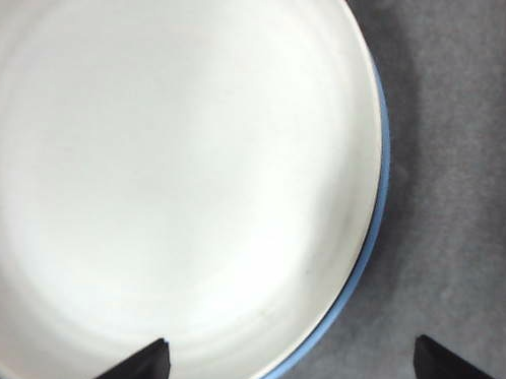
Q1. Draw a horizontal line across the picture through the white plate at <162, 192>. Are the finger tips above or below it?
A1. below

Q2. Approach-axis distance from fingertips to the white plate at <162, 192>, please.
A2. roughly 98mm

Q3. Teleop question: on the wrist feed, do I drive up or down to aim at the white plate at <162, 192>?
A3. up

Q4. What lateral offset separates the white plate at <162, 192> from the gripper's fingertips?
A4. 59mm left

